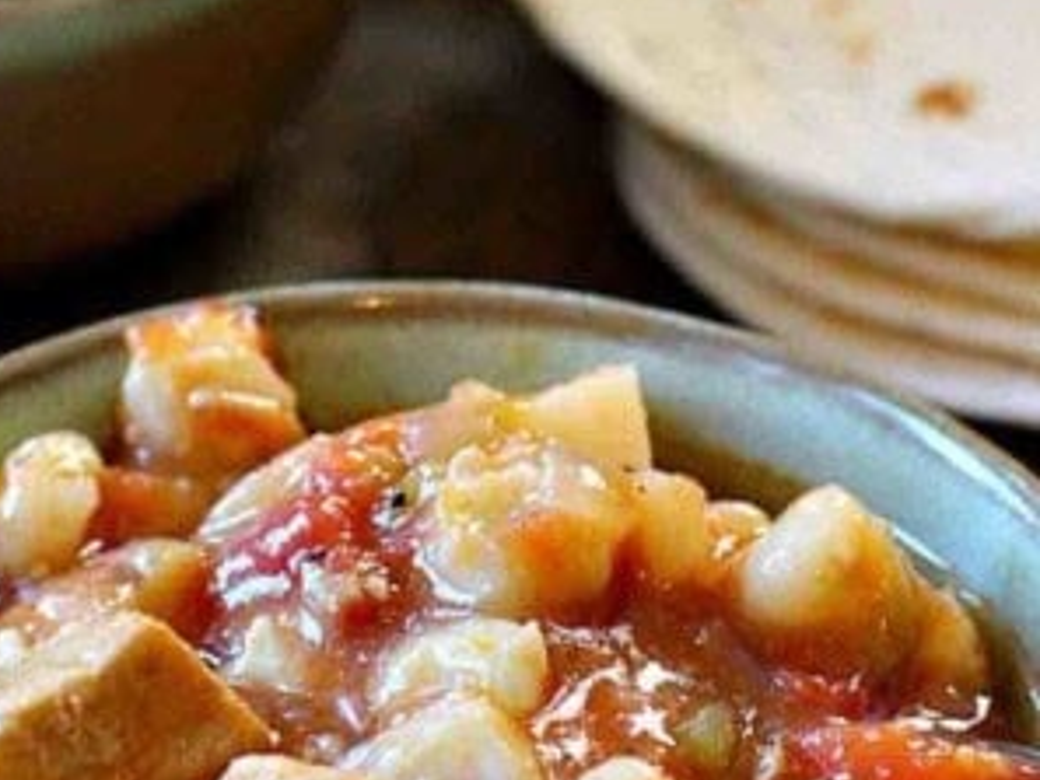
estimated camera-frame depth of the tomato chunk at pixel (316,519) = 16 inches
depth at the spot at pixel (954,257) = 19 inches
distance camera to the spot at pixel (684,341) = 17 inches
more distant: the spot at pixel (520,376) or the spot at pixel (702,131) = the spot at pixel (702,131)
